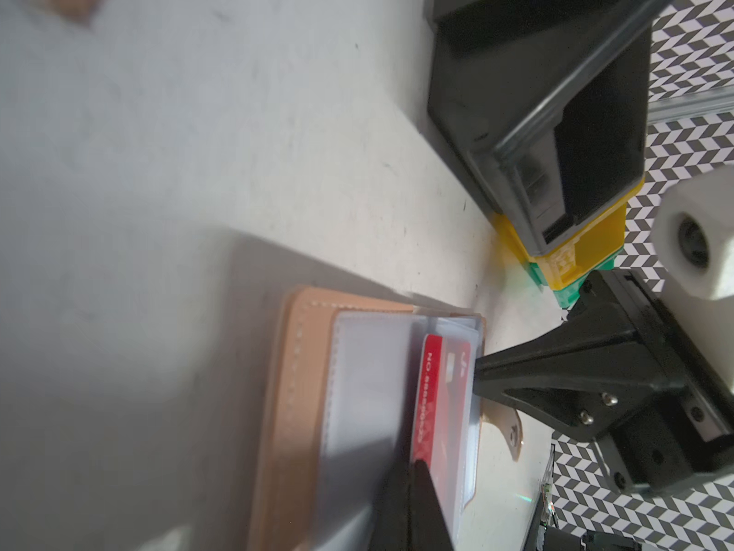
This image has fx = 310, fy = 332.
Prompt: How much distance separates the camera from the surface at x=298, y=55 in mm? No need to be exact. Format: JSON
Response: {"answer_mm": 69}

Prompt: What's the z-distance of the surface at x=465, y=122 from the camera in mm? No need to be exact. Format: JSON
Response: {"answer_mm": 109}

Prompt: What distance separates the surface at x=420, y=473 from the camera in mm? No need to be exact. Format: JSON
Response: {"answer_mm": 82}

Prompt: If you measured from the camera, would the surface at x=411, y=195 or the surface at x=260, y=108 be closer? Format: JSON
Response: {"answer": "surface at x=260, y=108"}

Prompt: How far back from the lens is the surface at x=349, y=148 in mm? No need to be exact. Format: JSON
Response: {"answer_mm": 82}

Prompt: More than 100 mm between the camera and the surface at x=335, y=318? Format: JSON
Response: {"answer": false}

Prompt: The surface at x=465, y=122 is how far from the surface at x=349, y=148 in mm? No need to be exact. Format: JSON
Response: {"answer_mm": 52}

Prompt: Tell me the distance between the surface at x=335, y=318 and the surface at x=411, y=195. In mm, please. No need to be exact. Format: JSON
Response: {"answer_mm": 59}

